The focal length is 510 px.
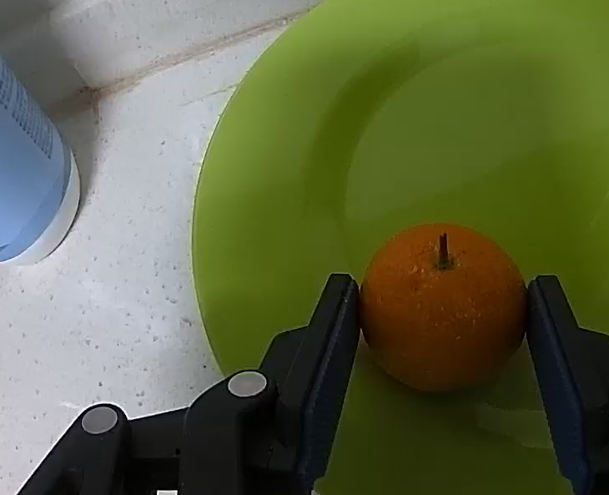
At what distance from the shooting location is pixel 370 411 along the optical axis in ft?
0.407

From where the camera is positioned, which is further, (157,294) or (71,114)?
(71,114)

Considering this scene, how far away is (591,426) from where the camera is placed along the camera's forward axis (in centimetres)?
6.8

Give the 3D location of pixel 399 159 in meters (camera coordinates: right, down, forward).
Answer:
(0.030, -0.028, 0.162)

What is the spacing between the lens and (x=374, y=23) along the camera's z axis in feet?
0.574

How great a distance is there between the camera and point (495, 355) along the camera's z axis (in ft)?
0.344

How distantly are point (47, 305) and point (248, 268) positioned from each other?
0.092 m

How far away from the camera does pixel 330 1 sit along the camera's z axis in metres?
0.178

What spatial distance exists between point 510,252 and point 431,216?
2.6cm

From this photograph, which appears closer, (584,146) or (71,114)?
(584,146)

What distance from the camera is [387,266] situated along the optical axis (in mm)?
114

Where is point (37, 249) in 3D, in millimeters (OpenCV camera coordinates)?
(-102, 5, 175)

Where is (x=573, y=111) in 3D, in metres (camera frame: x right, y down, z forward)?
(0.092, -0.046, 0.154)

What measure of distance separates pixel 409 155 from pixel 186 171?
8.3cm

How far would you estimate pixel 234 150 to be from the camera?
0.160 metres

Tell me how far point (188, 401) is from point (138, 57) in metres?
0.145

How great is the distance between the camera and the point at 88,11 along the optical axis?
183mm

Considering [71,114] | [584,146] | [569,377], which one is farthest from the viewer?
[71,114]

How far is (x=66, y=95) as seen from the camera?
216 millimetres

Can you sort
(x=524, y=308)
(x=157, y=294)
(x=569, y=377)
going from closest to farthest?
(x=569, y=377)
(x=524, y=308)
(x=157, y=294)

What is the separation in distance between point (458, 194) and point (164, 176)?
108 mm

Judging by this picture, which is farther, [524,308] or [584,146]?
[584,146]
